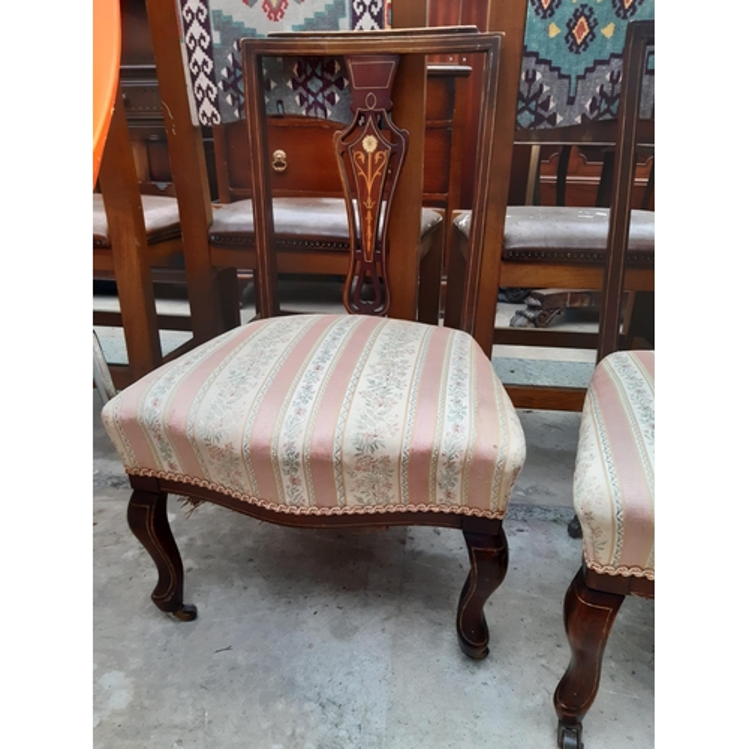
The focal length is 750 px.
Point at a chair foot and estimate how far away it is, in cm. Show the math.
Location: (584, 655)
Opposite edges: (566, 748), (584, 568)
Size in pixels = sqrt((584 - 566)^2 + (748 - 568)^2) = 181 px
Actual size ≈ 23.0 cm
Distance from the camera = focal length * actual size / size in pixels = 750 * 23.0 / 181 = 95.3 cm
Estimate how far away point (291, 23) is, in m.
1.34
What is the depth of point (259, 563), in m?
1.37
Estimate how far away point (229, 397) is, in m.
1.02
